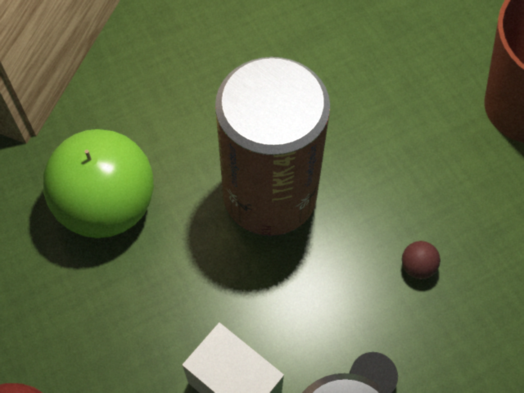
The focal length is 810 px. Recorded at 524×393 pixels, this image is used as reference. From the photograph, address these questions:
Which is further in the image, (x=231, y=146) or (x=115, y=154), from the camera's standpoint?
(x=115, y=154)

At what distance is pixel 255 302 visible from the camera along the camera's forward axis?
0.54 meters

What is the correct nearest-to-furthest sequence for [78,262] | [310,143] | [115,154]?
[310,143], [115,154], [78,262]

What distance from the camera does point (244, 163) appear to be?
0.47m

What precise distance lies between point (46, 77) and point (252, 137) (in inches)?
7.84

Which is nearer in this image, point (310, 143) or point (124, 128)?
point (310, 143)

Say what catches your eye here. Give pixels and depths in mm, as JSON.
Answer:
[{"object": "cap", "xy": [377, 369], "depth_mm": 505}, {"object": "ball", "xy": [421, 259], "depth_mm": 527}]

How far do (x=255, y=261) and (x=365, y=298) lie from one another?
78 millimetres

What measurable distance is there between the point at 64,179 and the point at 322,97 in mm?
171

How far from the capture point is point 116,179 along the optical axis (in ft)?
1.67

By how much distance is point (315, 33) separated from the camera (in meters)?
0.64

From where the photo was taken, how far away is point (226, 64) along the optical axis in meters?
0.62

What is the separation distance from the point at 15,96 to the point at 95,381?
198 millimetres

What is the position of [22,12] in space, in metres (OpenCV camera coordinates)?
(-0.152, -0.117, 0.516)

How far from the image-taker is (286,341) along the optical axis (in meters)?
0.53

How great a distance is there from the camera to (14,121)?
56.5cm

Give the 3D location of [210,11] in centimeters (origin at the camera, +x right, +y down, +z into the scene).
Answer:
(-4.1, -14.7, 64.6)

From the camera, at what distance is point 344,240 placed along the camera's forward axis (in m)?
0.56
